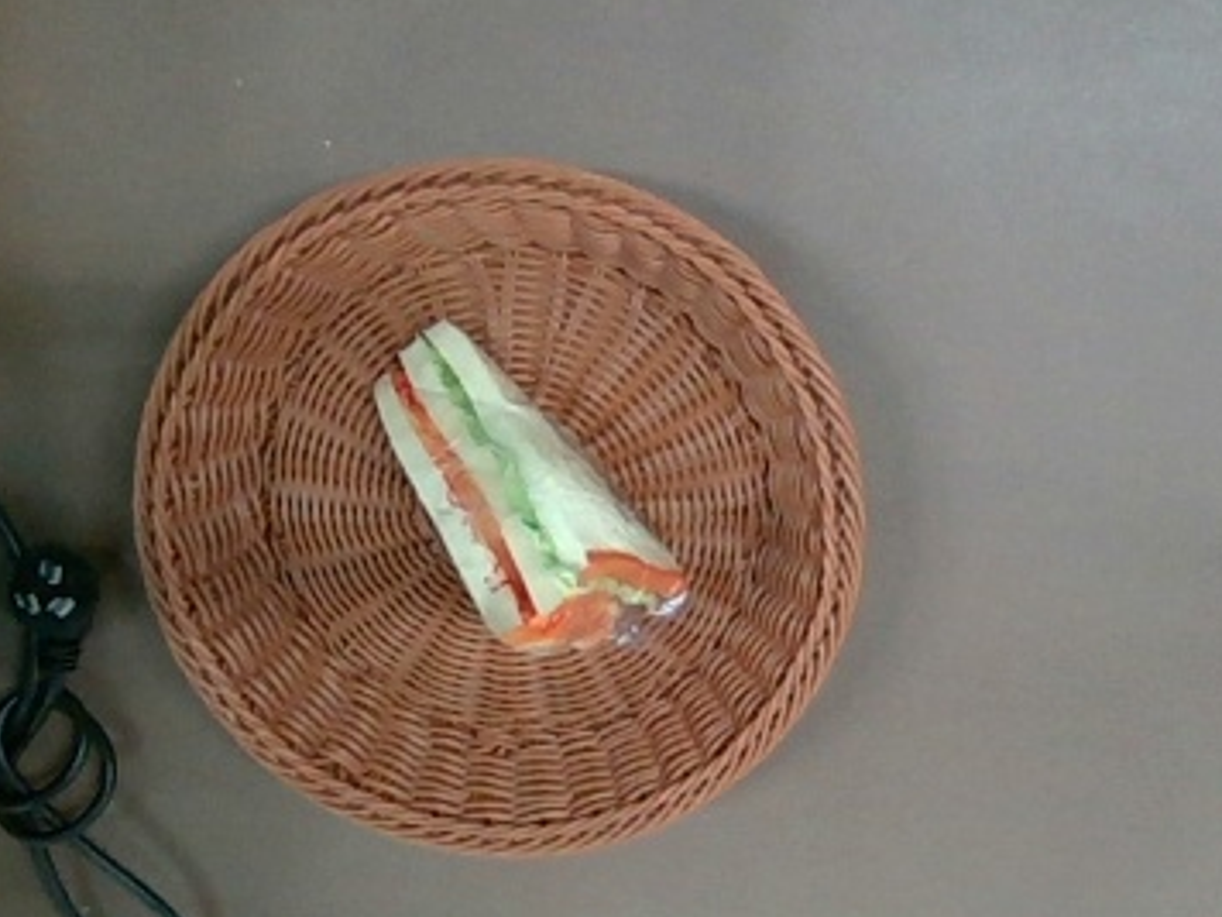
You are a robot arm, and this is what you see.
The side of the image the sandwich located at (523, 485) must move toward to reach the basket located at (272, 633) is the left.
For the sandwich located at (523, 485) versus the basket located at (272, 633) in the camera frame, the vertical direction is up.
